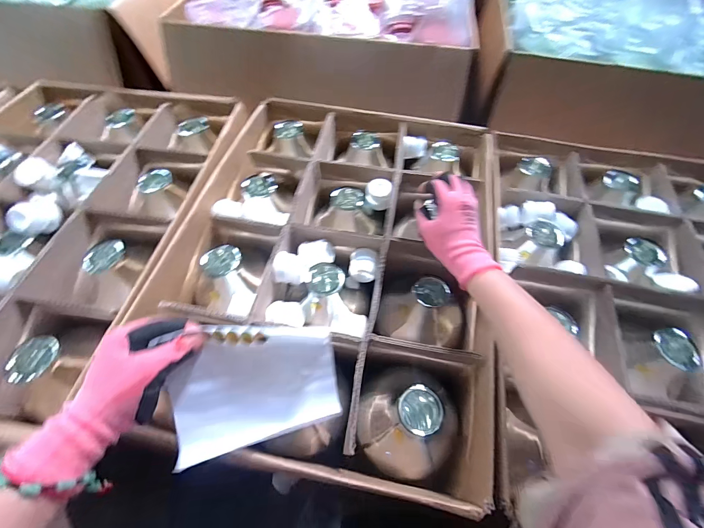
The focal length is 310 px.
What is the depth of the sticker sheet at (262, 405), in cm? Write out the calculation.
Edge pixels: (162, 389), (338, 390)
Physical size ≈ 17.7 cm
Apparent size = sqrt((338 - 162)^2 + (390 - 389)^2) = 176 px
Distance from the camera = focal length * physical size / apparent size = 310 * 17.7 / 176 = 31.2 cm
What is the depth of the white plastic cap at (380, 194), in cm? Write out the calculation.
Edge pixels: (378, 178), (378, 211)
Physical size ≈ 5.7 cm
Apparent size = 211 - 178 = 33 px
Distance from the camera = focal length * physical size / apparent size = 310 * 5.7 / 33 = 53.5 cm
